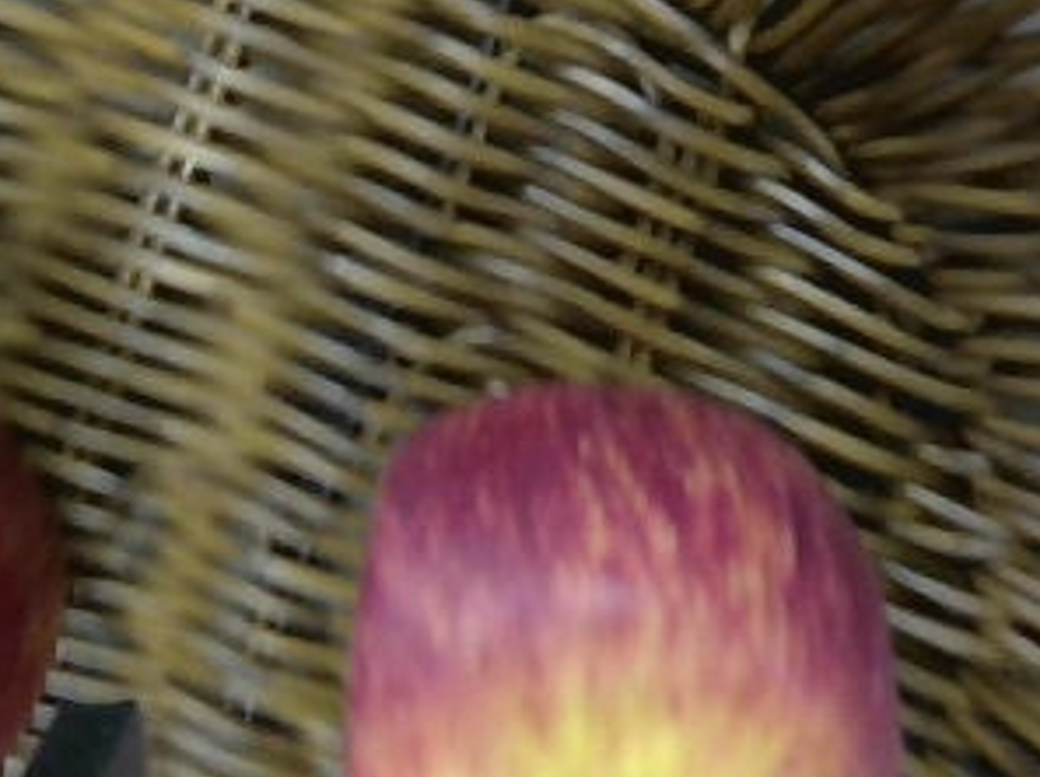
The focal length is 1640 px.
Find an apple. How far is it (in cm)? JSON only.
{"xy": [625, 722], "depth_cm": 16.4}
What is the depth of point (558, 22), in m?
0.221
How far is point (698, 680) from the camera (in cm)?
16.5
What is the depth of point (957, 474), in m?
0.228
